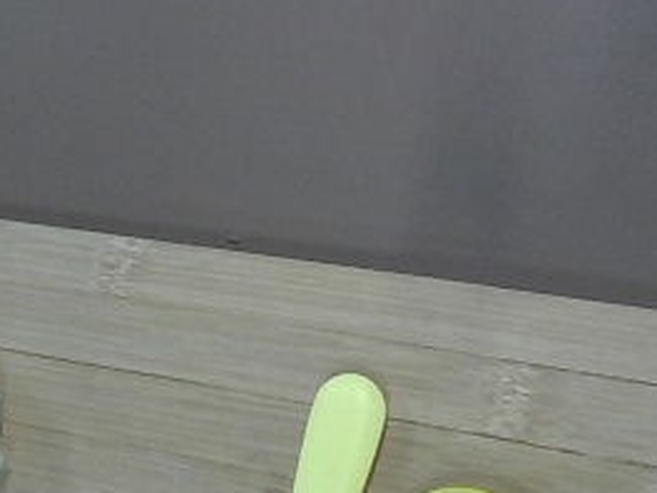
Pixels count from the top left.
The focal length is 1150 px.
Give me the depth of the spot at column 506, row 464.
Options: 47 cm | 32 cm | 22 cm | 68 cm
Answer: 32 cm
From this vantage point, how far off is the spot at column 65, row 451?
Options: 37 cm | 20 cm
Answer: 37 cm
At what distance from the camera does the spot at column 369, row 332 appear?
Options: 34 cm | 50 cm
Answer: 34 cm
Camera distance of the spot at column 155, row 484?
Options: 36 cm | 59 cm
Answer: 36 cm
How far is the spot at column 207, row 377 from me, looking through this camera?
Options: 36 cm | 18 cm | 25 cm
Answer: 36 cm
